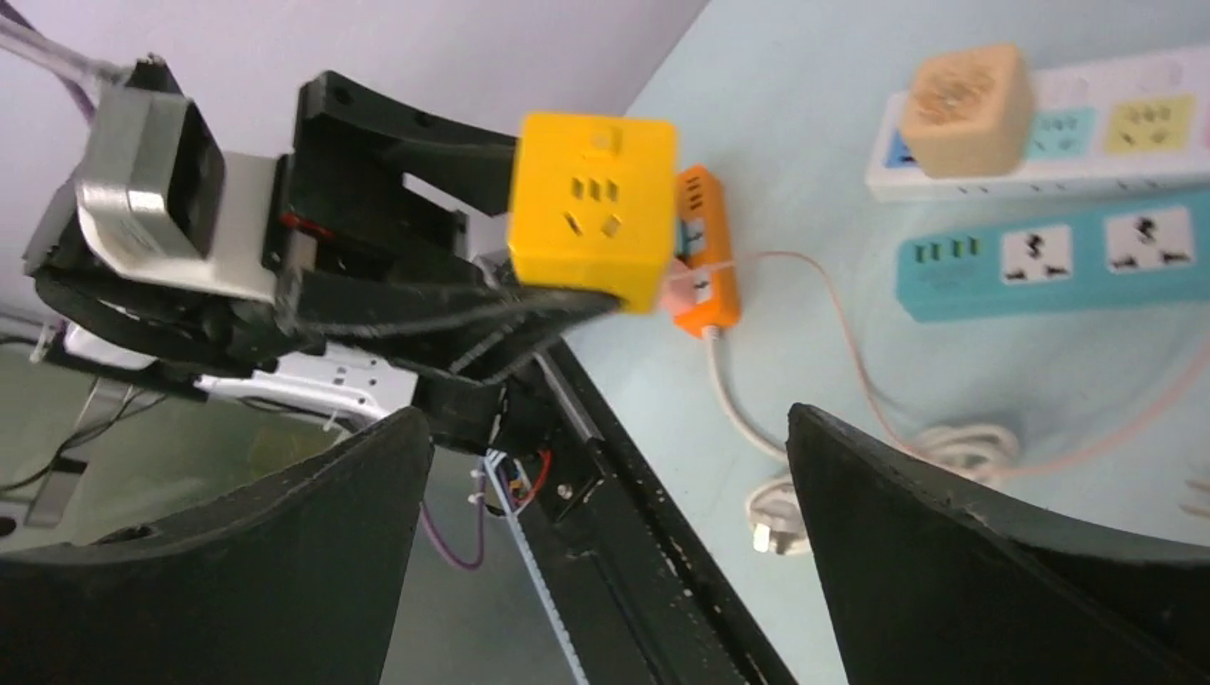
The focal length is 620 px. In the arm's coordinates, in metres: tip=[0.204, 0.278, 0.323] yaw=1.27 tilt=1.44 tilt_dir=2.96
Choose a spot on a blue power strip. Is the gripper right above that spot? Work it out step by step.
Blue power strip: at (1106, 257)
Going straight down, the gripper lands at: (957, 571)
Error right in the picture ≈ 0.122 m
Error up in the picture ≈ 0.145 m
Picture right, in the arm's axes = (cos(yaw), sin(yaw)) = (cos(1.27), sin(1.27)) = (0.296, 0.955)
Picture up, in the arm's axes = (-sin(yaw), cos(yaw)) = (-0.955, 0.296)
Move = error right × picture right + error up × picture up = 0.122 × (0.296, 0.955) + 0.145 × (-0.955, 0.296) = (-0.102, 0.159) m
New position = tip + move = (0.204, 0.278) + (-0.102, 0.159) = (0.102, 0.437) m
Distance to move = √((-0.102)² + 0.159²) = 0.189 m
Lined up (within 0.02 m)? 0.189 ≥ 0.02, so no
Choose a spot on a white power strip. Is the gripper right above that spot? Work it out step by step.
White power strip: at (1119, 136)
Going straight down, the gripper lands at: (957, 571)
Error right in the picture ≈ 0.150 m
Error up in the picture ≈ 0.214 m
Picture right, in the arm's axes = (cos(yaw), sin(yaw)) = (cos(1.27), sin(1.27)) = (0.296, 0.955)
Picture up, in the arm's axes = (-sin(yaw), cos(yaw)) = (-0.955, 0.296)
Move = error right × picture right + error up × picture up = 0.150 × (0.296, 0.955) + 0.214 × (-0.955, 0.296) = (-0.160, 0.207) m
New position = tip + move = (0.204, 0.278) + (-0.160, 0.207) = (0.044, 0.485) m
Distance to move = √((-0.160)² + 0.207²) = 0.262 m
Lined up (within 0.02 m)? 0.262 ≥ 0.02, so no
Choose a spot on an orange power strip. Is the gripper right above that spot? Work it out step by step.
Orange power strip: at (699, 189)
Going straight down, the gripper lands at: (957, 571)
Error right in the picture ≈ -0.119 m
Error up in the picture ≈ 0.334 m
Picture right, in the arm's axes = (cos(yaw), sin(yaw)) = (cos(1.27), sin(1.27)) = (0.296, 0.955)
Picture up, in the arm's axes = (-sin(yaw), cos(yaw)) = (-0.955, 0.296)
Move = error right × picture right + error up × picture up = -0.119 × (0.296, 0.955) + 0.334 × (-0.955, 0.296) = (-0.354, -0.015) m
New position = tip + move = (0.204, 0.278) + (-0.354, -0.015) = (-0.150, 0.263) m
Distance to move = √((-0.354)² + (-0.015)²) = 0.354 m
Lined up (within 0.02 m)? 0.354 ≥ 0.02, so no
